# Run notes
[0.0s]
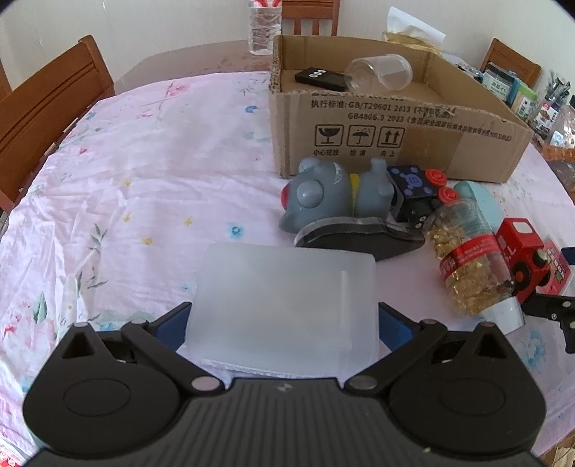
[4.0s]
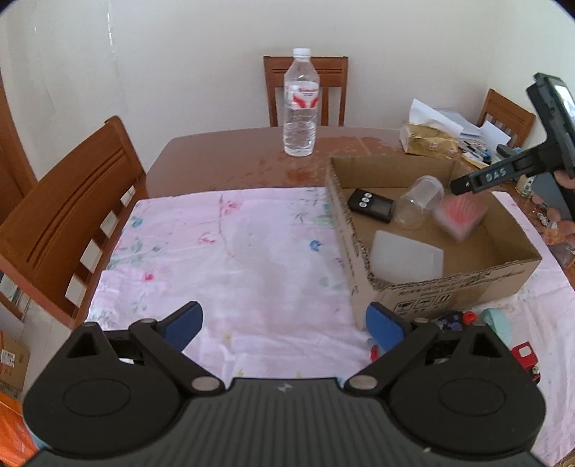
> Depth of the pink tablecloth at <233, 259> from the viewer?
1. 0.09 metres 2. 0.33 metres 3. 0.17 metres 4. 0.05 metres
2. 0.33 metres
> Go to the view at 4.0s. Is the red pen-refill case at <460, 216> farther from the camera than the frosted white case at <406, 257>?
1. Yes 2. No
1. Yes
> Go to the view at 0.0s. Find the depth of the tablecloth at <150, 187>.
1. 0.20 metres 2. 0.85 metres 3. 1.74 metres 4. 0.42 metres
1. 0.20 metres
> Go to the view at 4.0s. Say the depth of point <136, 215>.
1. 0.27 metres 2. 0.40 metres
2. 0.40 metres
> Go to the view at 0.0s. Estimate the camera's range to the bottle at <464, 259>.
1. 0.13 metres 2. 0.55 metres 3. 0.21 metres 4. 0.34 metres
1. 0.13 metres
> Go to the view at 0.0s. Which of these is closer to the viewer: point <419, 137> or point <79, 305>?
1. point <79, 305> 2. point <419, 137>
1. point <79, 305>
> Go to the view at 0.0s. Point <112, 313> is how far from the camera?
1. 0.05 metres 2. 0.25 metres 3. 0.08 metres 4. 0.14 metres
4. 0.14 metres
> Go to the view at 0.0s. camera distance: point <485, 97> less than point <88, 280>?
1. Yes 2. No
2. No
